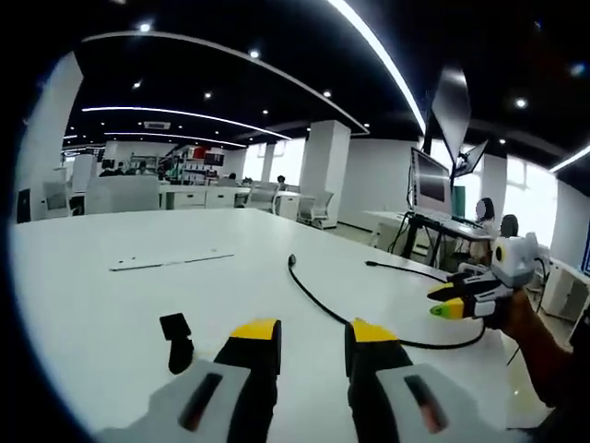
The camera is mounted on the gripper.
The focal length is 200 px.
From the lens, point 308,191 is about 4.52 m away.
Between point 175,138 and point 274,94, the one that lies farther from the camera is point 175,138.
Point 223,245 sits 0.47 m from the camera.
The estimated depth of point 401,72 from the camera is 1.56 m.
Seen from the camera, point 320,204 lies further off than point 462,200 by about 2.56 m.
